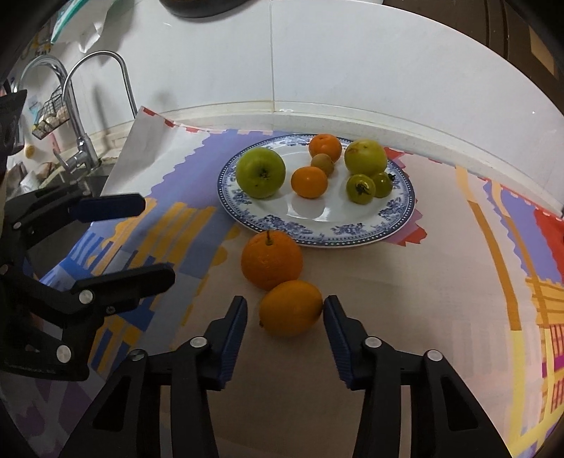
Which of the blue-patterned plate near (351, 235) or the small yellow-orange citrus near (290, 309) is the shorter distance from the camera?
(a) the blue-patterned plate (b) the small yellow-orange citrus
b
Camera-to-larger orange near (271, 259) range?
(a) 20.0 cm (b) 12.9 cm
b
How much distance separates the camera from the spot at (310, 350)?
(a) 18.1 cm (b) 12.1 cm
b
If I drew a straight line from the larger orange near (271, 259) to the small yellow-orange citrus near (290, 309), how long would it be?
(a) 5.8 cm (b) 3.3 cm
b
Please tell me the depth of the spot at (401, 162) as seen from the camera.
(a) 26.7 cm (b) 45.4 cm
a
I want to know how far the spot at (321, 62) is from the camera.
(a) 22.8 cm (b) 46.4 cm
a
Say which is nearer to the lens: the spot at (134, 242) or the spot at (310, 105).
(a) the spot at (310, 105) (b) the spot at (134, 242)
b
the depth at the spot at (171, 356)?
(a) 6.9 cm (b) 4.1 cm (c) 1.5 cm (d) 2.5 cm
a
